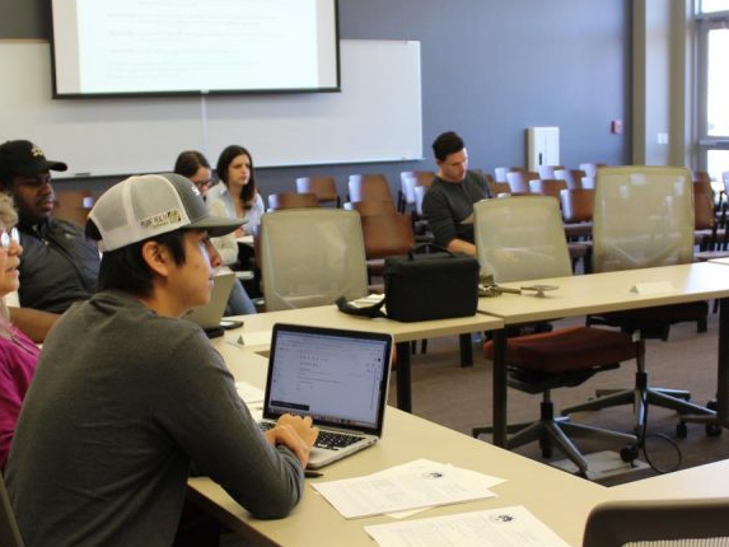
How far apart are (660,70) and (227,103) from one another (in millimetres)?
5103

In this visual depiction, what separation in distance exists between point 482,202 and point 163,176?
2.99 metres

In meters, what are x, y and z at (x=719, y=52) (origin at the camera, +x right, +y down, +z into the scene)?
(3.78, -2.35, 12.13)

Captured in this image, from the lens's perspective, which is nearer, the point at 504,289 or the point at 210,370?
the point at 210,370

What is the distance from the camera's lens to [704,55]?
12277 mm

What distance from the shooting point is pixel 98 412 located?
1.77m

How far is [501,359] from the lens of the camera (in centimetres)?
420

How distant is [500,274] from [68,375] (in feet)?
10.5

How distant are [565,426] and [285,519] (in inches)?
114

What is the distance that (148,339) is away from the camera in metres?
1.79

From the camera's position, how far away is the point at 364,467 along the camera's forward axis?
2295mm

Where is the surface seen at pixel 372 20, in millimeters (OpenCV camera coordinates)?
(72, -2326, 10586)

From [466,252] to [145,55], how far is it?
4.57 m

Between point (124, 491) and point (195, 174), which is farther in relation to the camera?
point (195, 174)

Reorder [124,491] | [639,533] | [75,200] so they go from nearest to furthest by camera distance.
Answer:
[639,533], [124,491], [75,200]

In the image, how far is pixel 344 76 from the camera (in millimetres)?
10307

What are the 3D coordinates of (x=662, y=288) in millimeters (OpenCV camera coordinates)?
(1166, 57, 4425)

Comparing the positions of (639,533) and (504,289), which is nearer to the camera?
(639,533)

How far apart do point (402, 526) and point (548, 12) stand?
10.4m

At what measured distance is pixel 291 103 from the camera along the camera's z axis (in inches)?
396

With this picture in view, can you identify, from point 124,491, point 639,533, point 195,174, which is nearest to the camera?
point 639,533

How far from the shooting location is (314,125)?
1019 cm

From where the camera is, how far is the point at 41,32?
908cm
